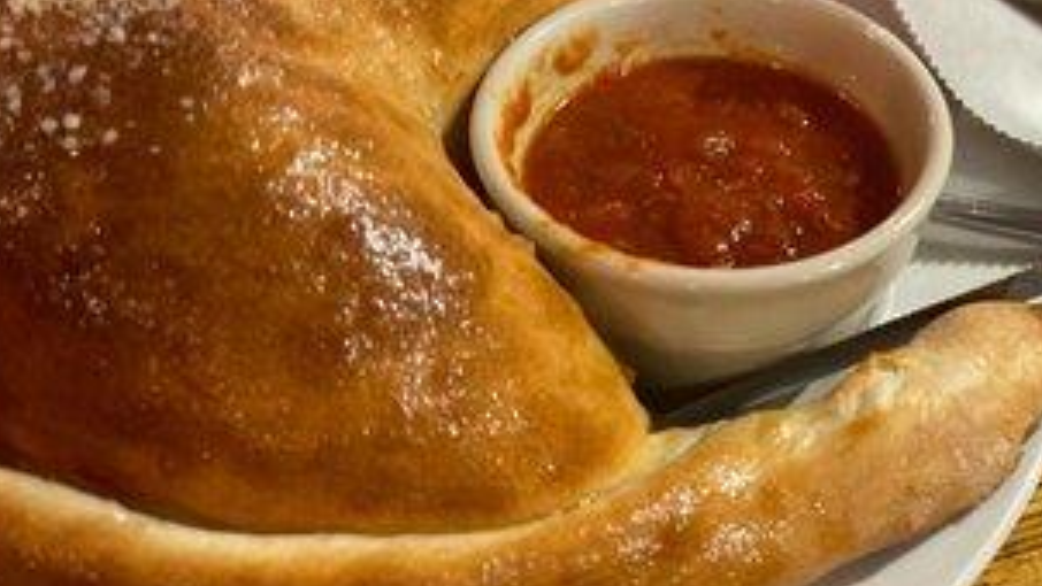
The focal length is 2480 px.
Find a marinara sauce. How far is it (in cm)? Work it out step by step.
Position in the image: (712, 163)
Edge pixels: (526, 153), (895, 174)
Apparent span = √((895 − 526)² + (174 − 153)²) = 370 px
Physical span ≈ 6.4 cm
Depth = focal length × physical span ÷ apparent span = 2480 × 6.4 ÷ 370 = 42.9 cm
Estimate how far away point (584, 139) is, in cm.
43.1
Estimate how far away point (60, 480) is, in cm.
37.3
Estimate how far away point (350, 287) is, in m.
0.376
